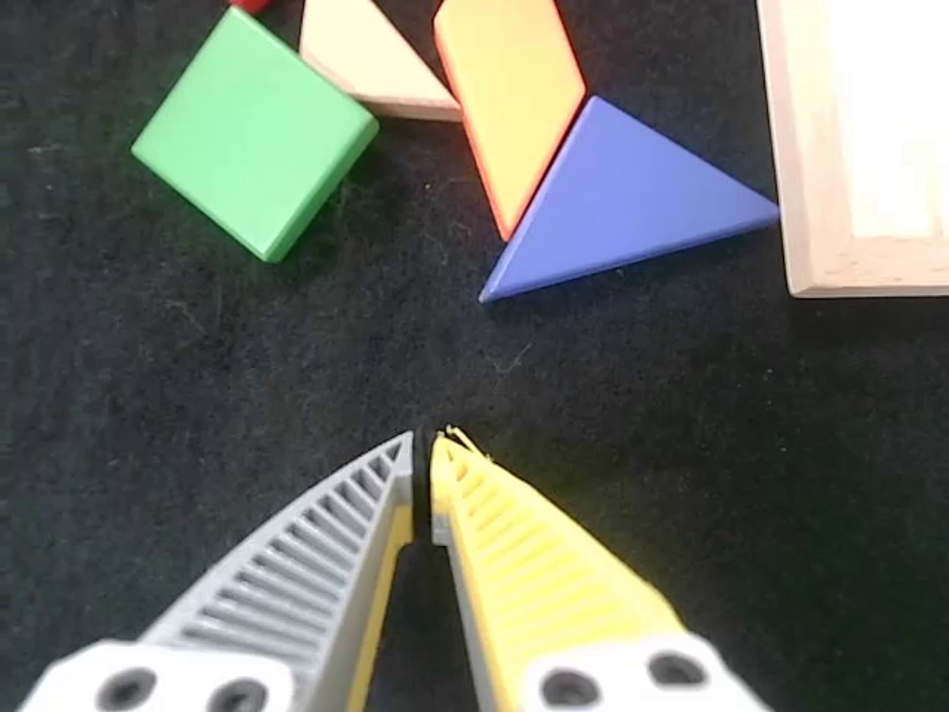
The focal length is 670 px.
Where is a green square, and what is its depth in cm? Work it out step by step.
Position in the image: (255, 129)
Endpoints: (180, 77), (330, 196)
Size in pixels = √((330 - 180)² + (196 - 77)²) = 191 px
True size ≈ 3.6 cm
Depth = focal length × true size / size in pixels = 670 × 3.6 / 191 = 12.6 cm
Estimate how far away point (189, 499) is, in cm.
13.3
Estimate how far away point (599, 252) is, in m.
0.134
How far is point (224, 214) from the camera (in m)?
0.129
